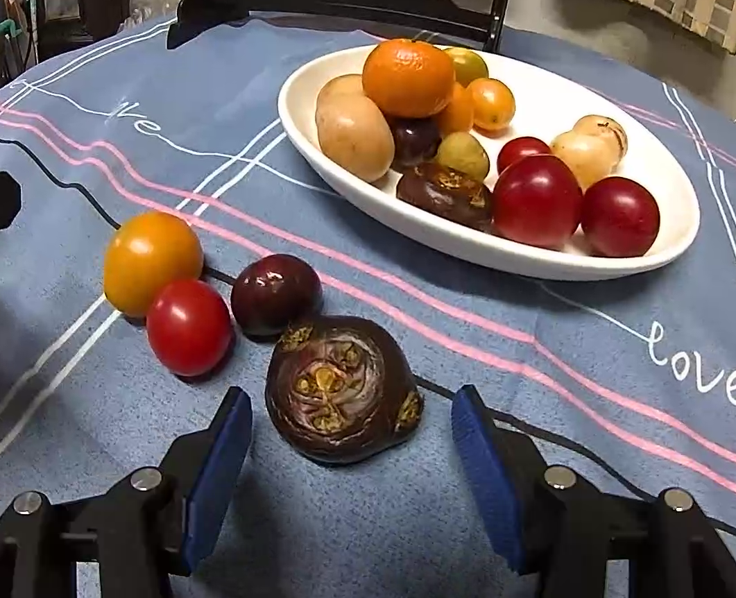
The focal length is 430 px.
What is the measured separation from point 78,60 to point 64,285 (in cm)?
35.1

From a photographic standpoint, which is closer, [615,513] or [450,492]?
[615,513]

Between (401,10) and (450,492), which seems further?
(401,10)

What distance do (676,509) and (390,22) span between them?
17.75 inches

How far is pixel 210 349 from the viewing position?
0.129m

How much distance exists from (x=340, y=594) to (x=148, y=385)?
0.310ft

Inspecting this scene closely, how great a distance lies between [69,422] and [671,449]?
0.728ft

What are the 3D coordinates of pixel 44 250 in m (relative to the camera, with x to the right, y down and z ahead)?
(-0.160, -0.023, 0.166)

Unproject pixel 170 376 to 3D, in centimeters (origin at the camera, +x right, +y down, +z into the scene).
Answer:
(-7.0, 2.8, 13.8)

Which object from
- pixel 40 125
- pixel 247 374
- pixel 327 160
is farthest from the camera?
pixel 40 125

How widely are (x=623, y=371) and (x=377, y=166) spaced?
137mm

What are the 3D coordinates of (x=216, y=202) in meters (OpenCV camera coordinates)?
(-0.072, -0.046, 0.192)

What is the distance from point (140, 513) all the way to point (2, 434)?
10.6cm

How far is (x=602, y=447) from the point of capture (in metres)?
0.126

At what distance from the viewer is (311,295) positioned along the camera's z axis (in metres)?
0.143

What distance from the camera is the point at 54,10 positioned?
1016mm

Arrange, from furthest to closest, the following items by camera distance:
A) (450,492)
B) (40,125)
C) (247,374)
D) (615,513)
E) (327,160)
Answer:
1. (40,125)
2. (327,160)
3. (247,374)
4. (450,492)
5. (615,513)

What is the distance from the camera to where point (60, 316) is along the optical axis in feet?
0.483

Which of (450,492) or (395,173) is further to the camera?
(395,173)

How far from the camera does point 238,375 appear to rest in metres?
0.141

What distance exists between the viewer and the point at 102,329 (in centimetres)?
14.7

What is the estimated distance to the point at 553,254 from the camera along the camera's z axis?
0.454 ft

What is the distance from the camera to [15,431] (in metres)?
0.112
